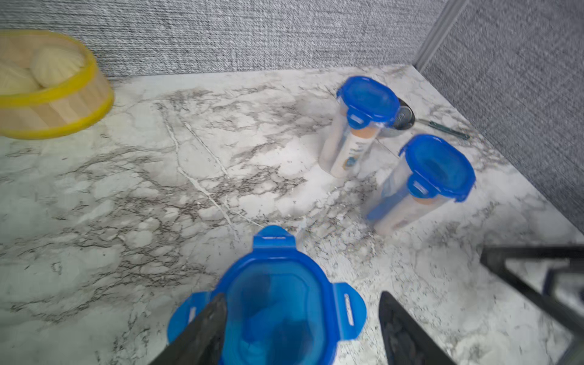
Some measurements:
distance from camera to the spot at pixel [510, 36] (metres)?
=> 0.529 m
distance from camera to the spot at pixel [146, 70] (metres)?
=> 0.420 m
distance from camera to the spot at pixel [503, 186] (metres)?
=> 0.471 m
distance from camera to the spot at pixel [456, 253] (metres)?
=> 0.353 m
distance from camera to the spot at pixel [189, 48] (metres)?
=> 0.429 m
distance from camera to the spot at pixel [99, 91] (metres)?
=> 0.319 m
